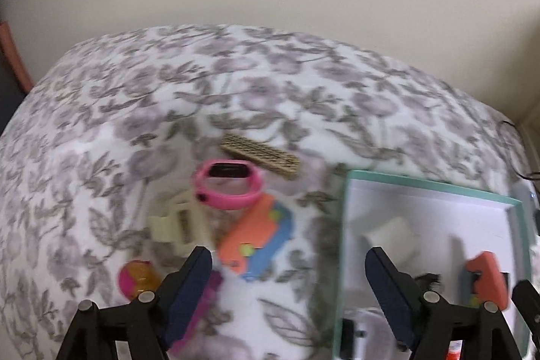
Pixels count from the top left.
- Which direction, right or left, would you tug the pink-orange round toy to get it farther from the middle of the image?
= left
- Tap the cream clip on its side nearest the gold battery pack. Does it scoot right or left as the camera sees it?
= left
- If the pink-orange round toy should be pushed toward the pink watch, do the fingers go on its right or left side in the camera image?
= left
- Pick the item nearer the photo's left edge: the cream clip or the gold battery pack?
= the cream clip
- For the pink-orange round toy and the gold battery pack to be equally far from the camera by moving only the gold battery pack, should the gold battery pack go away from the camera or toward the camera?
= toward the camera
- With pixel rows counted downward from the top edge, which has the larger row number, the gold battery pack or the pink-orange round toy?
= the pink-orange round toy
